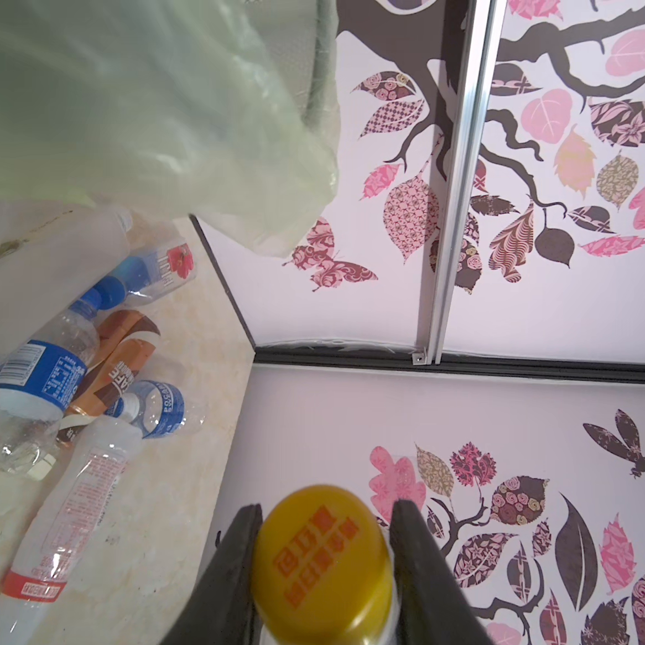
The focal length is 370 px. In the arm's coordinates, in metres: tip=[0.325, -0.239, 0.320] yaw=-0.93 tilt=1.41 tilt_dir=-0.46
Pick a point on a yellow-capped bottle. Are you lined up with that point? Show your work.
Yellow-capped bottle: at (321, 566)
Going straight down, the gripper lands: left of the picture
Gap right in the picture: about -0.023 m, ignoring height (the point only appears right of the landing spot because of the viewpoint)
Gap up in the picture: about 0.006 m
Picture right, in the arm's axes = (cos(yaw), sin(yaw)) = (cos(-0.93), sin(-0.93)) = (0.598, -0.802)
Picture up, in the arm's axes = (-sin(yaw), cos(yaw)) = (0.802, 0.598)
Move = gap right * picture right + gap up * picture up = -0.023 * (0.598, -0.802) + 0.006 * (0.802, 0.598) = (-0.009, 0.022) m
New position = tip + move = (0.325, -0.239) + (-0.009, 0.022) = (0.316, -0.217) m
Length of the move = sqrt((-0.009)^2 + 0.022^2) = 0.024 m
Lined up (within 0.02 m)? 0.024 >= 0.02, so no
